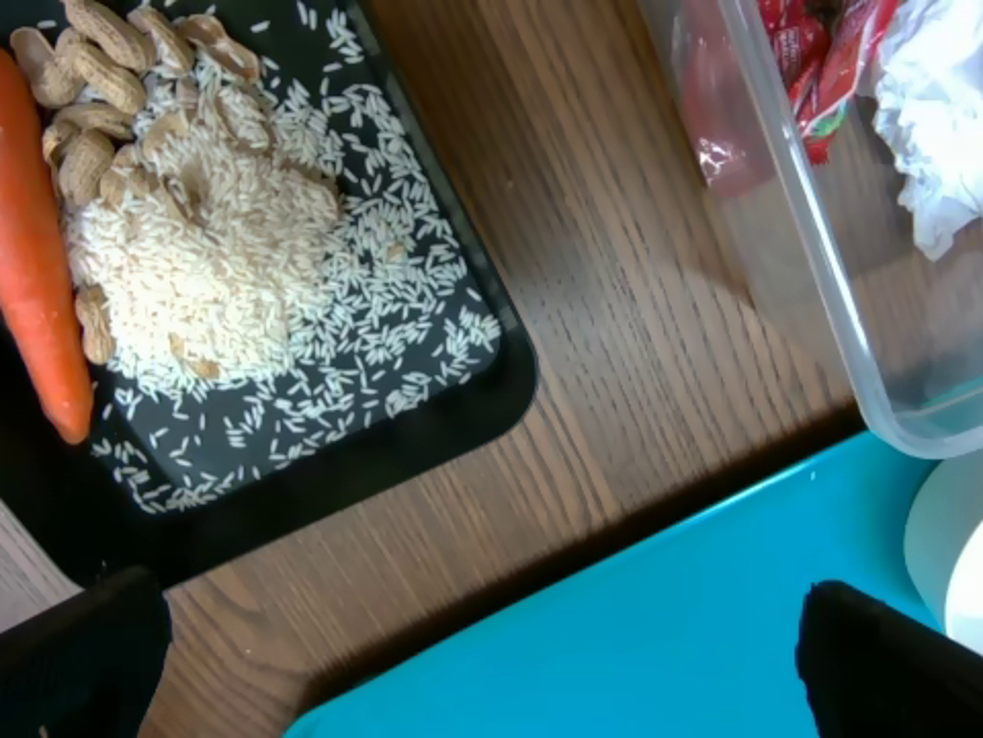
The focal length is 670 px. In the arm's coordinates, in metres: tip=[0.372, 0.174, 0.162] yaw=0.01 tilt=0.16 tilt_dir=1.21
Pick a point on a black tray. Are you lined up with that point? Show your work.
Black tray: pixel (463, 380)
Spot straight below the gripper: (458, 328)
Error right in the image: about 0.003 m
Error up in the image: about -0.021 m
Image right, in the arm's axes = (cos(yaw), sin(yaw)) = (cos(0.01), sin(0.01)) = (1.000, 0.010)
Image up, in the arm's axes = (-sin(yaw), cos(yaw)) = (-0.010, 1.000)
Move = error right * image right + error up * image up = 0.003 * (1.000, 0.010) + (-0.021) * (-0.010, 1.000) = (0.003, -0.021) m
Target = tip + move = (0.372, 0.174) + (0.003, -0.021) = (0.375, 0.153) m
Length of the move = sqrt(0.003^2 + (-0.021)^2) = 0.021 m
Lined up (within 0.02 m)? 0.021 >= 0.02, so no
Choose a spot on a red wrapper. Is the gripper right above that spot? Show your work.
Red wrapper: pixel (807, 62)
Spot straight below the gripper: (458, 328)
Error right in the image: about 0.110 m
Error up in the image: about 0.092 m
Image right, in the arm's axes = (cos(yaw), sin(yaw)) = (cos(0.01), sin(0.01)) = (1.000, 0.010)
Image up, in the arm's axes = (-sin(yaw), cos(yaw)) = (-0.010, 1.000)
Move = error right * image right + error up * image up = 0.110 * (1.000, 0.010) + 0.092 * (-0.010, 1.000) = (0.109, 0.093) m
Target = tip + move = (0.372, 0.174) + (0.109, 0.093) = (0.481, 0.267) m
Length of the move = sqrt(0.109^2 + 0.093^2) = 0.143 m
Lined up (within 0.02 m)? 0.143 >= 0.02, so no
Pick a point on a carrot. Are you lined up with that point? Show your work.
Carrot: pixel (9, 226)
Spot straight below the gripper: (458, 328)
Error right in the image: about -0.144 m
Error up in the image: about 0.039 m
Image right, in the arm's axes = (cos(yaw), sin(yaw)) = (cos(0.01), sin(0.01)) = (1.000, 0.010)
Image up, in the arm's axes = (-sin(yaw), cos(yaw)) = (-0.010, 1.000)
Move = error right * image right + error up * image up = -0.144 * (1.000, 0.010) + 0.039 * (-0.010, 1.000) = (-0.144, 0.038) m
Target = tip + move = (0.372, 0.174) + (-0.144, 0.038) = (0.228, 0.212) m
Length of the move = sqrt((-0.144)^2 + 0.038^2) = 0.149 m
Lined up (within 0.02 m)? 0.149 >= 0.02, so no
